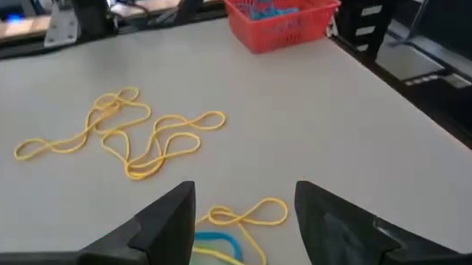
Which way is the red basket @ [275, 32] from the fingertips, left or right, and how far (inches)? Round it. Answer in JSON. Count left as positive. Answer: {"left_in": -3}
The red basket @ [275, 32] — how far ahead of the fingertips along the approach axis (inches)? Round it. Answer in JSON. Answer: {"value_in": 14}
